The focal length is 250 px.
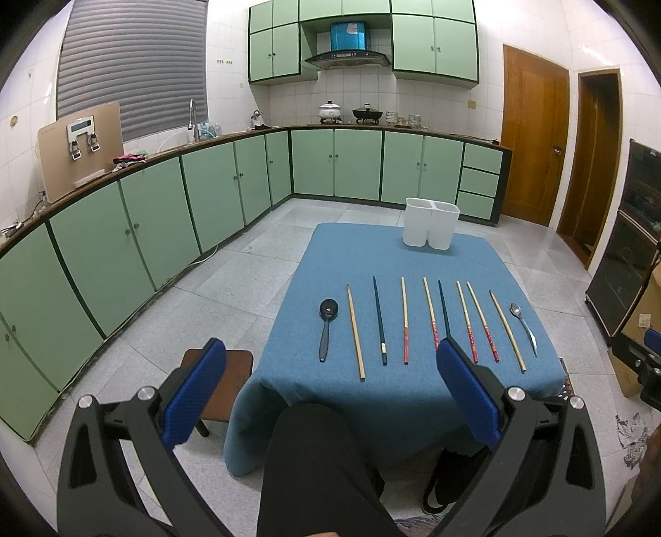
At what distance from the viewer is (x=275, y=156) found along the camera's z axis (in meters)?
2.191

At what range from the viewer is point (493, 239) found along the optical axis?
1.914 m

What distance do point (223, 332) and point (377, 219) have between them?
1588 millimetres

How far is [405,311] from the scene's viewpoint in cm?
48.5

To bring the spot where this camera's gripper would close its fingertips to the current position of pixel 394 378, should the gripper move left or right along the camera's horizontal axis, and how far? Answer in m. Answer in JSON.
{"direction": "right", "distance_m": 0.098}

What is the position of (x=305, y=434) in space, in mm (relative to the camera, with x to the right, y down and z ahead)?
(-35, 211, 278)

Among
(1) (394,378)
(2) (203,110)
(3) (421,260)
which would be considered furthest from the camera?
(2) (203,110)

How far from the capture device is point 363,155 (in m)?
2.225

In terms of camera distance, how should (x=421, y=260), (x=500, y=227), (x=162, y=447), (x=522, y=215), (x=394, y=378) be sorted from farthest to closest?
(x=522, y=215) → (x=500, y=227) → (x=421, y=260) → (x=394, y=378) → (x=162, y=447)

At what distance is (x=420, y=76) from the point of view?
5.861ft

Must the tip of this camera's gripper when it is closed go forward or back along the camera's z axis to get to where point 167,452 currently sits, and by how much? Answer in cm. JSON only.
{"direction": "back", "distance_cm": 8.6}

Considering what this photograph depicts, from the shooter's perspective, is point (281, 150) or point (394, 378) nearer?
point (394, 378)

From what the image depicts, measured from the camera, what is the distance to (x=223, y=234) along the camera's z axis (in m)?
1.765

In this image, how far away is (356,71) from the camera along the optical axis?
7.149ft

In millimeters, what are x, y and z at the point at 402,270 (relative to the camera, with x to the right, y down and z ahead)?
(172, -2, 611)

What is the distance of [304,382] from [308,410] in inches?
1.87

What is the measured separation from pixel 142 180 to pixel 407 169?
2.110 metres

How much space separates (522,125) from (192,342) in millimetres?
3466

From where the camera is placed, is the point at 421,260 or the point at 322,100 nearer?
the point at 421,260

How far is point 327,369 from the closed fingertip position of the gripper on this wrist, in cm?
28.2

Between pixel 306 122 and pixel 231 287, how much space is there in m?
2.316

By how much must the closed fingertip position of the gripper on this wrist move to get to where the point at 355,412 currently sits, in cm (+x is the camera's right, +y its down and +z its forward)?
(3.8, 19.0, 23.0)

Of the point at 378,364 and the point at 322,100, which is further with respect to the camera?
the point at 322,100

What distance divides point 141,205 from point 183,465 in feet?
4.071

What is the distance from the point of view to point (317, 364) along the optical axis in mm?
393

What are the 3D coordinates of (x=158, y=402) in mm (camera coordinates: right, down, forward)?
(-58, 44, 61)

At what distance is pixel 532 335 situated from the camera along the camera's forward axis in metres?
0.396
